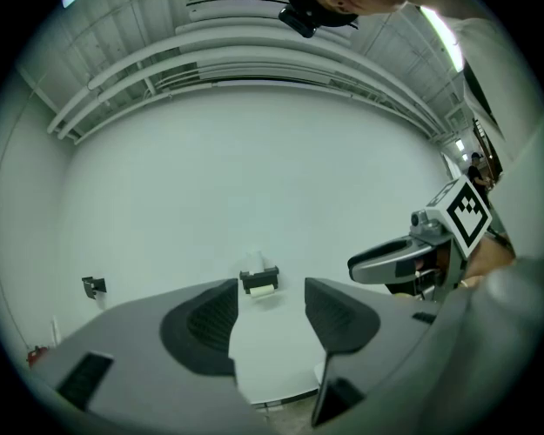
the spot at pixel 164,196 z distance from camera: 58.7cm.
the spot at pixel 291,308 distance from viewpoint: 58.1cm.
more distant of the holder located at 258,279 / the spot at pixel 256,144: The spot at pixel 256,144.
